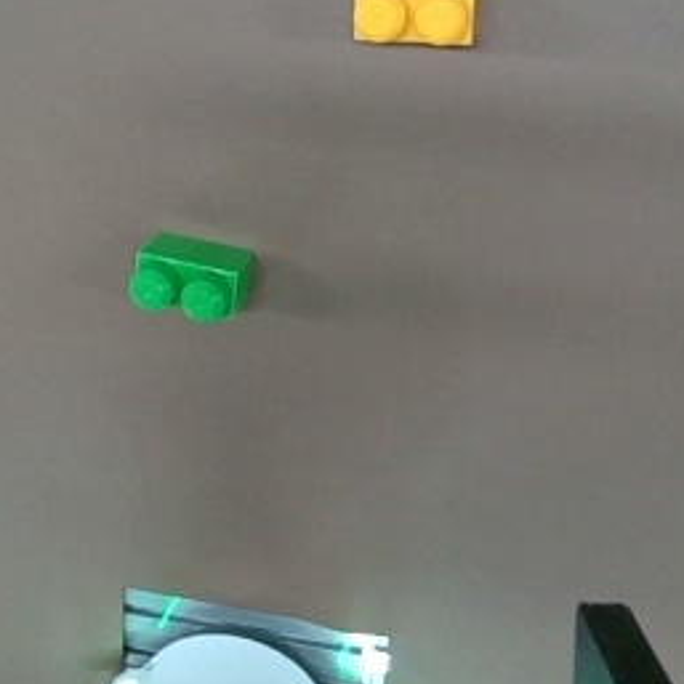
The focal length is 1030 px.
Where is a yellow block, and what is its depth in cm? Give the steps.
Position in the image: (416, 14)
Edge pixels: (352, 13), (477, 13)
Size in pixels = 477 - 352 = 125 px
Actual size ~ 6.4 cm
Depth = focal length * actual size / size in pixels = 1030 * 6.4 / 125 = 52.7 cm
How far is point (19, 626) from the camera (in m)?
0.78
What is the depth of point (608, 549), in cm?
67.0
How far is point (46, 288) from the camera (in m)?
0.67
